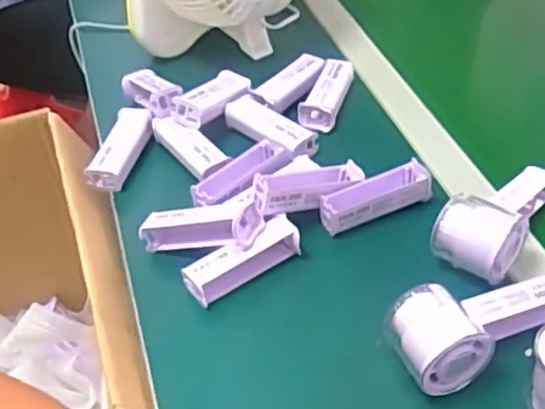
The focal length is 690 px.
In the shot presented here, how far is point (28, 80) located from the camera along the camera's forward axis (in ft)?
4.772

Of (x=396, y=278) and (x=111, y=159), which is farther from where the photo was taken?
(x=111, y=159)

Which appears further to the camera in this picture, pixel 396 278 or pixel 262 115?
pixel 262 115

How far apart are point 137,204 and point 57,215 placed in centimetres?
19.3

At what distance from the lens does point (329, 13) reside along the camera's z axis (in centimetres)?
94.5

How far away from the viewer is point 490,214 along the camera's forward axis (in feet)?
1.786

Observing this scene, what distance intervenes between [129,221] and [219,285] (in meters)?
0.140

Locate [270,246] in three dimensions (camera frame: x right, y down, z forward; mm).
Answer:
(-2, 37, 580)

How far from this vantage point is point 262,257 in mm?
578

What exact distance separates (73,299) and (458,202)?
534mm

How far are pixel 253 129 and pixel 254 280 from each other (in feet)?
0.660

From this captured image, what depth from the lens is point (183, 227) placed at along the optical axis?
1.968ft

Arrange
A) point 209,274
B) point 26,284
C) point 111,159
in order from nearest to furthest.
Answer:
1. point 209,274
2. point 111,159
3. point 26,284

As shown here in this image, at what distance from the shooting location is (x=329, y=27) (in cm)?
93.3

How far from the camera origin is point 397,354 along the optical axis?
50.6 centimetres

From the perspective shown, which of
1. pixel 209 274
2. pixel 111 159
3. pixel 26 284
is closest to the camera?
pixel 209 274

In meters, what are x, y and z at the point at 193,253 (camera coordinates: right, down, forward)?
(-0.068, 0.043, 0.599)

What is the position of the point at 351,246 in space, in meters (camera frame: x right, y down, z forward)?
(0.071, 0.039, 0.612)

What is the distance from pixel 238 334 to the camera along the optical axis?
54.5 centimetres

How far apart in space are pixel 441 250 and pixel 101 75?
0.594 metres

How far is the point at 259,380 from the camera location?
51.5cm

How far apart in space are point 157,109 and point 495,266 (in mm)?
382
